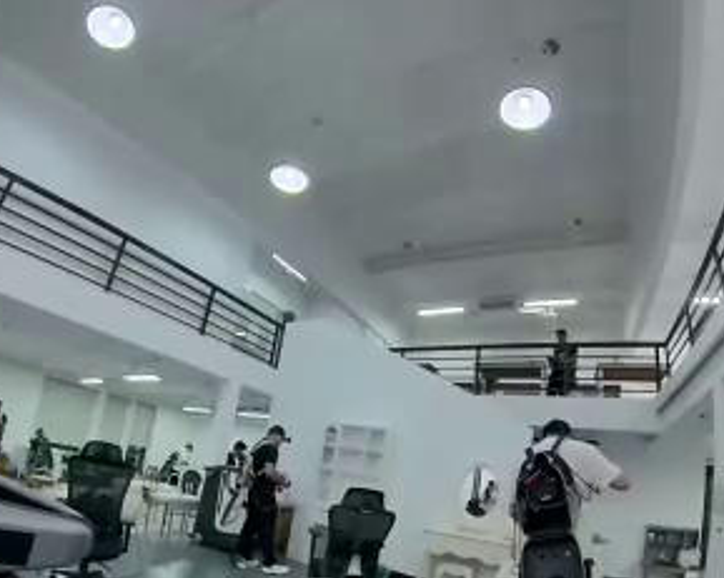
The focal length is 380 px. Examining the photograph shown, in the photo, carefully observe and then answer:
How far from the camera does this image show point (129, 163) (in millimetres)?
4760

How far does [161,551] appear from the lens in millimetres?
2931

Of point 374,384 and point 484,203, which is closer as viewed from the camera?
point 374,384

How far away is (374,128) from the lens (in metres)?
5.43

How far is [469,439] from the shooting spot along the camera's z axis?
13.686ft

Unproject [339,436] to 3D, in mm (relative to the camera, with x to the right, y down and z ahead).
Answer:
(-277, 1928, 4685)

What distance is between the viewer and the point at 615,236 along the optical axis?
6545 millimetres

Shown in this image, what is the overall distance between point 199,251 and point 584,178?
5.90m

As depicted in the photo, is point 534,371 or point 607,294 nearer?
point 534,371

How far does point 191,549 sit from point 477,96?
656.6 centimetres

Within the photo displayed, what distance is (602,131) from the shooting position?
4.88m

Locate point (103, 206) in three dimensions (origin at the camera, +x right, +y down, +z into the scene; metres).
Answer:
(-3.171, -1.220, 4.266)

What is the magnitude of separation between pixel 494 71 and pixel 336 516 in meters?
5.08

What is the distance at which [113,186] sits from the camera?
4.47 m

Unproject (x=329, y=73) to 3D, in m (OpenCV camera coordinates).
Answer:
(-0.346, -2.699, 4.676)

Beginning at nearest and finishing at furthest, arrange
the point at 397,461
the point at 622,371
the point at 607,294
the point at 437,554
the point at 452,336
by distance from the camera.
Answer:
the point at 437,554, the point at 397,461, the point at 622,371, the point at 607,294, the point at 452,336

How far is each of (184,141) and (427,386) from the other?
4913 mm

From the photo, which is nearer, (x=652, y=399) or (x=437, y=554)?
(x=437, y=554)

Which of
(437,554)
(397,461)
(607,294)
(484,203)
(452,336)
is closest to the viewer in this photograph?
(437,554)

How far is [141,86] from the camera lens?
4.49 meters

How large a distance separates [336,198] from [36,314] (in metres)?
4.83

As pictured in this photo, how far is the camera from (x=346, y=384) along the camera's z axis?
5095mm

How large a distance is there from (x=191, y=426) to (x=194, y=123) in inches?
241.57
